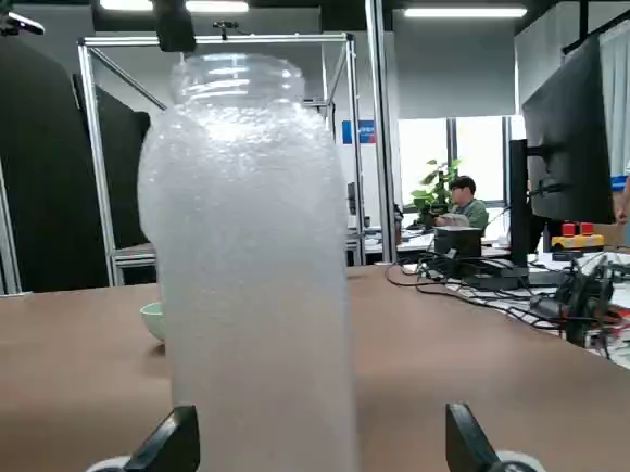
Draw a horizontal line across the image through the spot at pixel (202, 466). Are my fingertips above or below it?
above
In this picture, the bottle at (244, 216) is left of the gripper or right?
left
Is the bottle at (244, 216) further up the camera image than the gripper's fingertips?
yes
